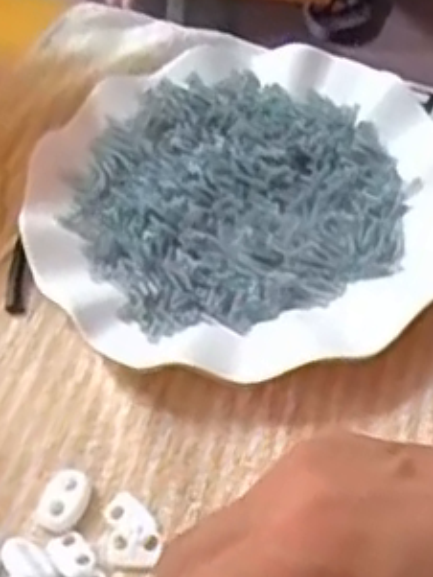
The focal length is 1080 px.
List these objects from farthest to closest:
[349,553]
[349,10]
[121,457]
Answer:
[349,10]
[121,457]
[349,553]

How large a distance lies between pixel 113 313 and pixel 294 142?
0.120 m

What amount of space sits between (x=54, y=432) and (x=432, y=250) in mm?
164

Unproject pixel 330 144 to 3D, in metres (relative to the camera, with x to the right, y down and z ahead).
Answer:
(0.050, -0.064, 0.473)

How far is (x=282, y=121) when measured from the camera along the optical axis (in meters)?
0.481

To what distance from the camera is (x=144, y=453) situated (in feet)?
1.296

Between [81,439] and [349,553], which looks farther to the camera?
[81,439]

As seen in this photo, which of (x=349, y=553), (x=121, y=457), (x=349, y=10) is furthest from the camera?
(x=349, y=10)

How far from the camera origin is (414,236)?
1.445 ft

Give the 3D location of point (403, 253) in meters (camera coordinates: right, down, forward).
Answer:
(0.076, -0.014, 0.438)

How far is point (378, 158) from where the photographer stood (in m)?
0.468

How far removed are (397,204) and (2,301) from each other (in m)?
0.169

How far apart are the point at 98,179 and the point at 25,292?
0.059m

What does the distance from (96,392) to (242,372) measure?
0.058m

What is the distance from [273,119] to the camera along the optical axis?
0.482 m

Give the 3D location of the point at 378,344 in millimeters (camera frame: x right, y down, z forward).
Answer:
(61, 21, 405)

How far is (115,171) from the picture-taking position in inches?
18.39

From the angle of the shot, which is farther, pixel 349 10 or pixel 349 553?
pixel 349 10

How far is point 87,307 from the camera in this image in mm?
413

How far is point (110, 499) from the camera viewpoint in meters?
0.388

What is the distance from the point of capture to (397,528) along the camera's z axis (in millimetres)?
284

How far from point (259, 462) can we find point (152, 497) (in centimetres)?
4.0

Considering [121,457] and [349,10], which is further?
[349,10]
